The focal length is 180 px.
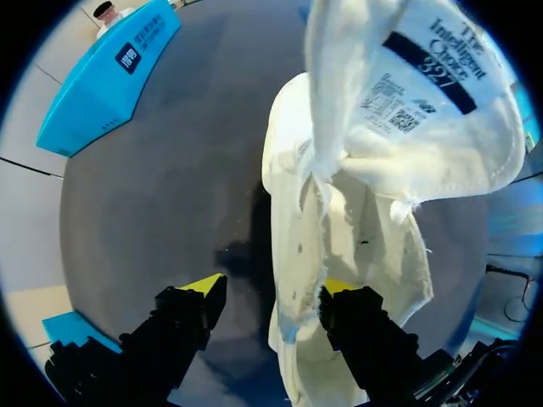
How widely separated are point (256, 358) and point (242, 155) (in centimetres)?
23.1

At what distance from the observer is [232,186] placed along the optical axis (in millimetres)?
177

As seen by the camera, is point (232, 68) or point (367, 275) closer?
point (367, 275)

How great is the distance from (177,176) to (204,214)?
0.190 ft

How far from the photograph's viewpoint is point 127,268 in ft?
0.585

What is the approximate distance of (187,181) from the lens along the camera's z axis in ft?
0.596

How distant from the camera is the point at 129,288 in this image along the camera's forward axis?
175 millimetres

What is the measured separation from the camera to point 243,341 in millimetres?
158

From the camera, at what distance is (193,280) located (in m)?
0.170

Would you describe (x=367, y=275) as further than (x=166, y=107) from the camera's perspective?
No

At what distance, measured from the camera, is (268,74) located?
190 millimetres

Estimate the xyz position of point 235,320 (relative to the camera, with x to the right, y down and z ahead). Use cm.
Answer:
(-3.7, 12.1, 16.2)

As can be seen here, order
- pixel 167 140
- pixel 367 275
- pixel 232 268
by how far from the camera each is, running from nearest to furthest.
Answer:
pixel 367 275
pixel 232 268
pixel 167 140

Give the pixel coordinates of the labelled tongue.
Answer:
(416, 102)

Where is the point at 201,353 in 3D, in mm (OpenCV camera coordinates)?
(-87, 184, 159)

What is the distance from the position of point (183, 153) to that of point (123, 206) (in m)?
0.119

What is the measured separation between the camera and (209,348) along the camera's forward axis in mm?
159

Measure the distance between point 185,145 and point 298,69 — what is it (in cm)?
17.8
